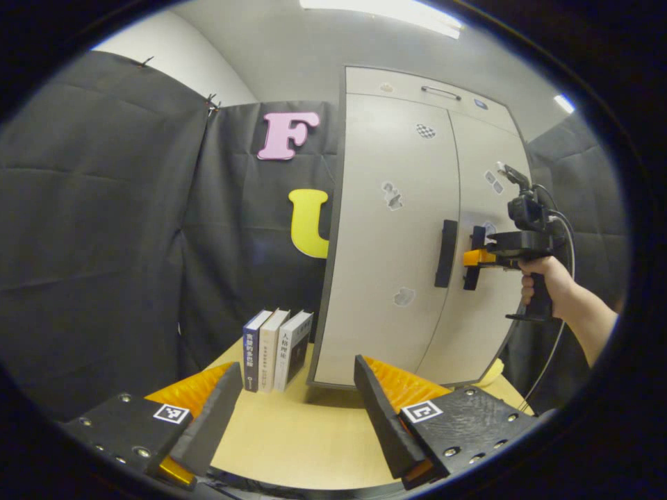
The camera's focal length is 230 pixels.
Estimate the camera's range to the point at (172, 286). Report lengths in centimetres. Approx. 83.1 cm
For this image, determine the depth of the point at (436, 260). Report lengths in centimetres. Approx. 46.6 cm
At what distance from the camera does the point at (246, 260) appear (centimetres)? Approx. 97.4 cm
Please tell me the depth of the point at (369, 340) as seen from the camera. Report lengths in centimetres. Approx. 49.4 cm
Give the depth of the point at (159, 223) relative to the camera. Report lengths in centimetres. Approx. 75.2 cm
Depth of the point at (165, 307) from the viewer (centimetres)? Approx. 77.5 cm
